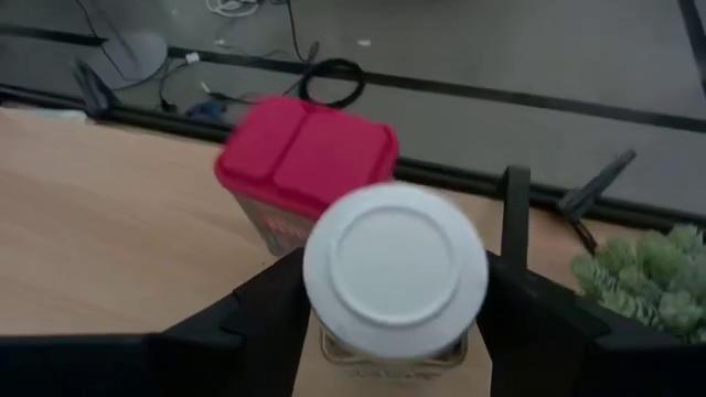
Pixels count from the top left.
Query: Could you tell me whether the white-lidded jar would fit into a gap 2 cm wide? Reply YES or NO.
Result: NO
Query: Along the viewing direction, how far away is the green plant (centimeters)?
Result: around 22.6 cm
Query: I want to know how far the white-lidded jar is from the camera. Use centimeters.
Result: around 7.7 cm
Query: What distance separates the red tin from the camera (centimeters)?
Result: around 13.7 cm
